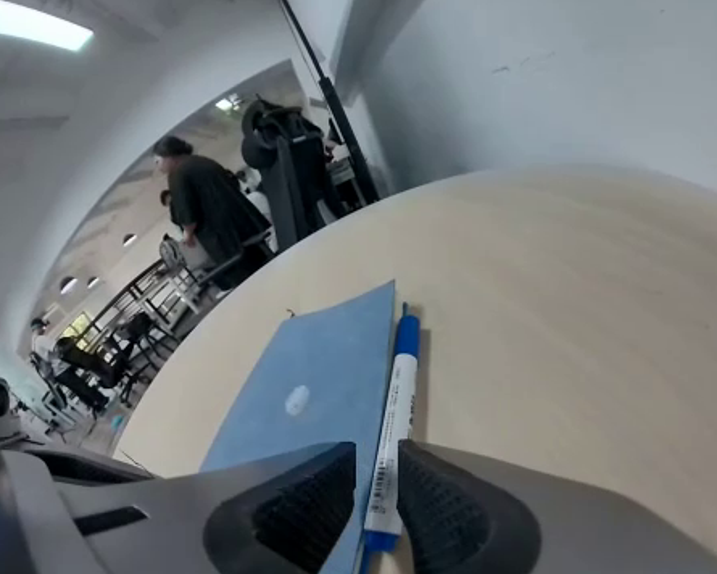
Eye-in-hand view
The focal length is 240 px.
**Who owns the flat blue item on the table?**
I can't tell from the photo.

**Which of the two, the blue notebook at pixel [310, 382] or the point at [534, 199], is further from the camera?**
The point at [534, 199].

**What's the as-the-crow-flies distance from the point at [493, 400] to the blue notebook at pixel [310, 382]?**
131 mm.

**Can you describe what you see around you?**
My dark gripper fingers are over a light wood-toned table, close to a white and blue marker lying beside a flat blue notebook or folder. In the background, a few people are in a bright room with chairs, a railing and ceiling lights. A plain pale wall is on the right.

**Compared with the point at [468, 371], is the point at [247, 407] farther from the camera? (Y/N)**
Y.

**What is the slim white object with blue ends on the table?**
A marker pen.

